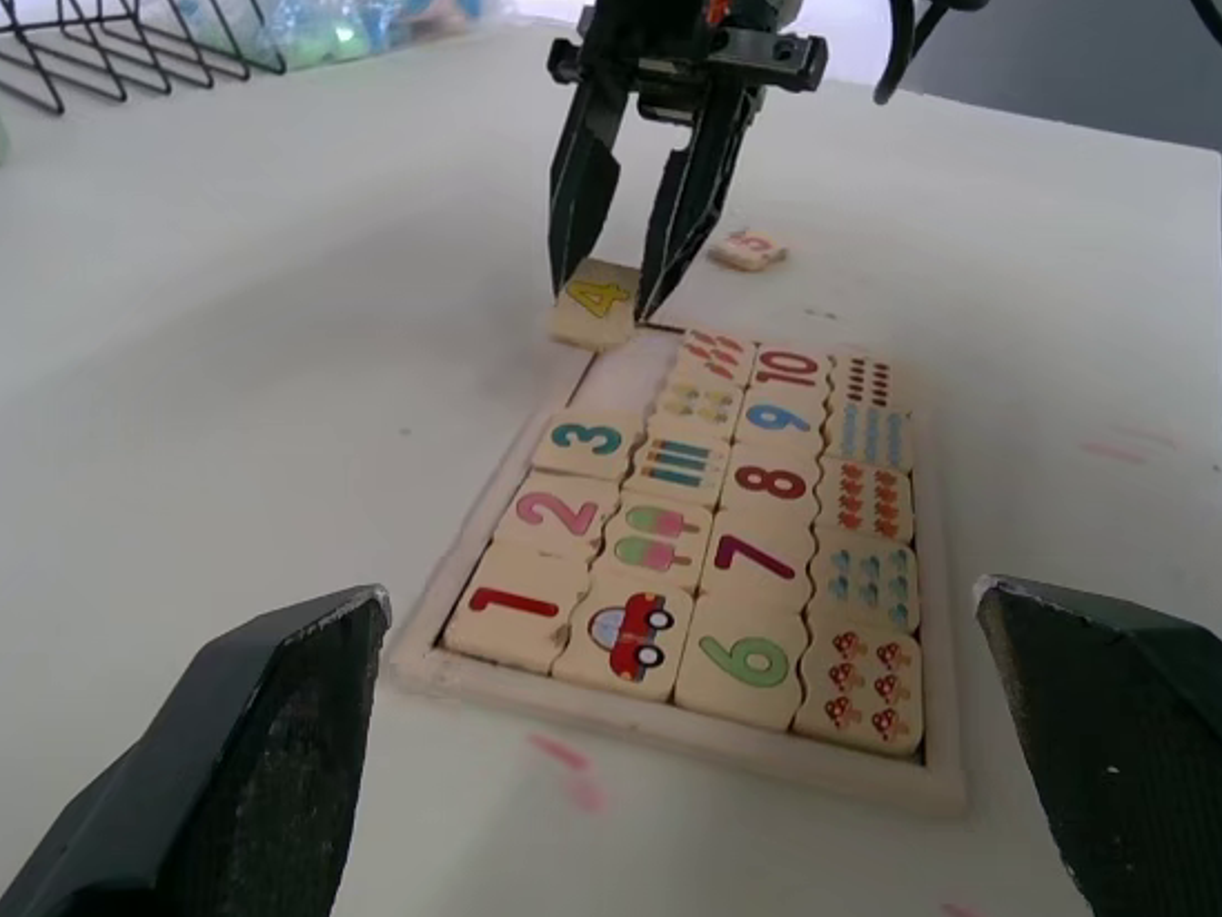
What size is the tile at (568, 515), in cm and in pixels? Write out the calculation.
Physical size ~ 2.6 cm
Endpoints: (513, 502), (604, 525)
Apparent size = sqrt((604 - 513)**2 + (525 - 502)**2) = 94 px
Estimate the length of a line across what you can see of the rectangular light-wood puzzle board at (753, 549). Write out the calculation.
Physical size ~ 12.9 cm
Endpoints: (488, 485), (947, 597)
Apparent size = sqrt((947 - 488)**2 + (597 - 485)**2) = 472 px
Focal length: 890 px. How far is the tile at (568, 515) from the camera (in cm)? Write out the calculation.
Depth = focal length * physical size / apparent size = 890 * 2.6 / 94 = 24.6 cm
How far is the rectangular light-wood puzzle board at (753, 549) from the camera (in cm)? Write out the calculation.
Depth = focal length * physical size / apparent size = 890 * 12.9 / 472 = 24.3 cm
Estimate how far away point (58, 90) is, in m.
0.523
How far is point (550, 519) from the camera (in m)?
0.241
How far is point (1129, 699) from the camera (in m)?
0.074
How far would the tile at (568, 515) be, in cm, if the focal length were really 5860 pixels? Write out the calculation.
Depth = focal length * physical size / apparent size = 5860 * 2.6 / 94 = 162.1 cm
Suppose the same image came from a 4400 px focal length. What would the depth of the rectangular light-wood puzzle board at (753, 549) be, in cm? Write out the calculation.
Depth = focal length * physical size / apparent size = 4400 * 12.9 / 472 = 120.3 cm
